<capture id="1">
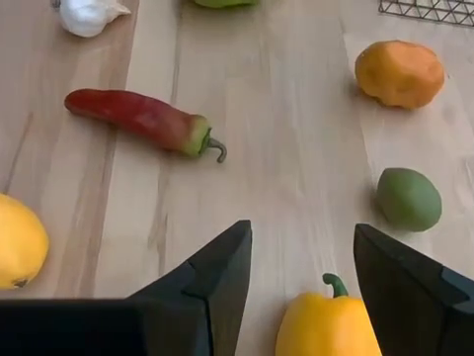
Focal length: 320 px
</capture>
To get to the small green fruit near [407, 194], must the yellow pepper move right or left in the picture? right
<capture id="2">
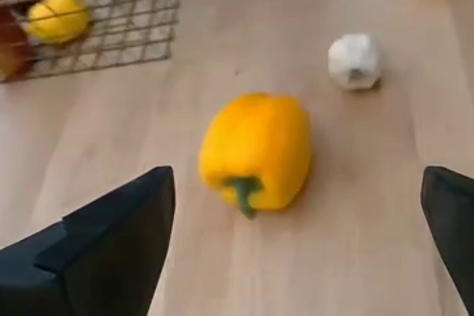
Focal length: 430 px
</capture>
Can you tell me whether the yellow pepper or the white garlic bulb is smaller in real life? white garlic bulb
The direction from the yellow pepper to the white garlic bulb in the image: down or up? up
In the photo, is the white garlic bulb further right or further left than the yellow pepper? right
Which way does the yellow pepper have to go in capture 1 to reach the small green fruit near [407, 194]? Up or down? up
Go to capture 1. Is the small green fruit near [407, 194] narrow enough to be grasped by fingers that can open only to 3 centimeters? No.
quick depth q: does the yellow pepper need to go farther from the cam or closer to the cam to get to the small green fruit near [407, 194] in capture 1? farther
